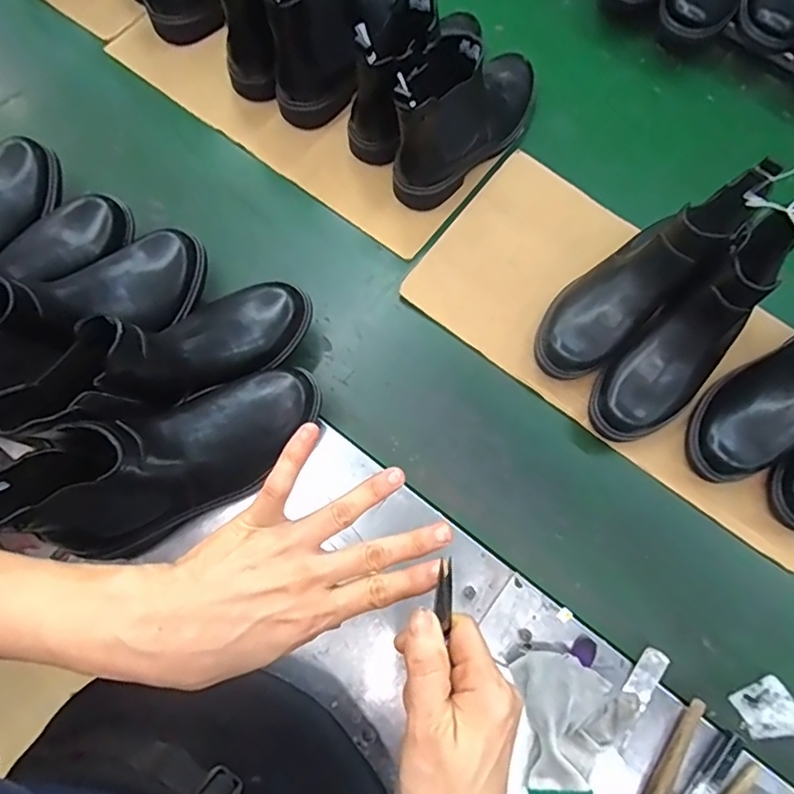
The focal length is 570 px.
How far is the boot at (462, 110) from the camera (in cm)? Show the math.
Edges: (442, 33), (442, 203)
Actual size ≈ 19.9 cm
Size in the image = 203 − 33 = 170 px
Depth = focal length × actual size ÷ size in the image = 570 × 19.9 ÷ 170 = 66.7 cm
